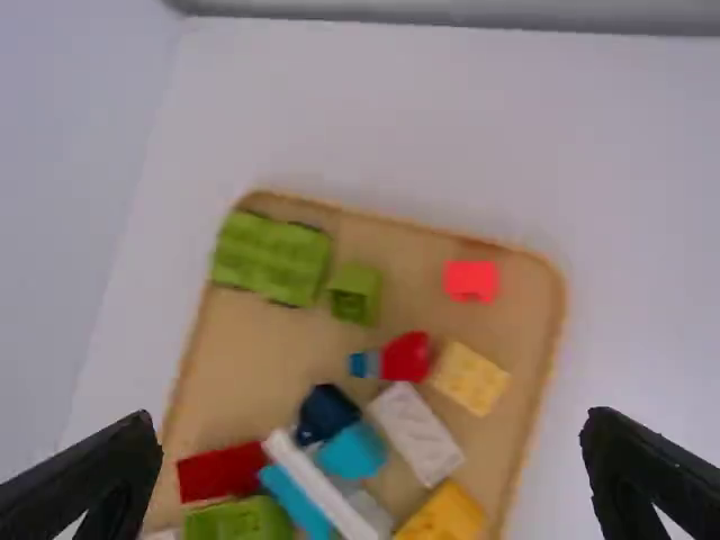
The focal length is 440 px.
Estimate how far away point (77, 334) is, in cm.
39.9
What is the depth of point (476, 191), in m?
0.313
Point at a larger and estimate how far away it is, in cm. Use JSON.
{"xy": [271, 259], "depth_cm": 32.8}
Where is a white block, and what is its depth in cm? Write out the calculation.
Location: (416, 432)
Opposite edges: (383, 391), (449, 475)
Apparent span = √((449 - 383)² + (475 - 391)²) = 107 px
True span ≈ 6.7 cm
Depth = focal length · true span / apparent span = 440 · 6.7 / 107 = 27.6 cm
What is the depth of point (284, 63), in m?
0.382
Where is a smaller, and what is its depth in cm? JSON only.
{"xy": [357, 295], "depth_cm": 30.4}
